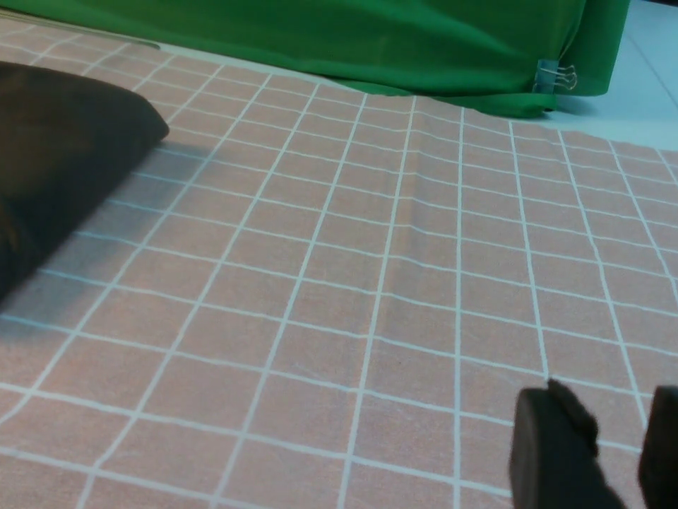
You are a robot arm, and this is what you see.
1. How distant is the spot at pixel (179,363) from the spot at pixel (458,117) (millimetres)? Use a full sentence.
Taking depth into account, the spot at pixel (458,117) and the spot at pixel (179,363) are 383 millimeters apart.
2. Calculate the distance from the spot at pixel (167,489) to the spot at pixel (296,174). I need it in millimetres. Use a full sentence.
As the crow flies, the spot at pixel (167,489) to the spot at pixel (296,174) is 261 millimeters.
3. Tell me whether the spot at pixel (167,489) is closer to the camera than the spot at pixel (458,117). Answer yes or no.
yes
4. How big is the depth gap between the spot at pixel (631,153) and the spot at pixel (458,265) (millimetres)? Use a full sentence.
Compared with the spot at pixel (458,265), the spot at pixel (631,153) is farther from the lens by 180 millimeters.
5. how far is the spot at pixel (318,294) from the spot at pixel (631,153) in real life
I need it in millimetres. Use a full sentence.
Going straight from the spot at pixel (631,153) to the spot at pixel (318,294) covers 369 millimeters.
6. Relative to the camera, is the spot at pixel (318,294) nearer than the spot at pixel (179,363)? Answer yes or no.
no
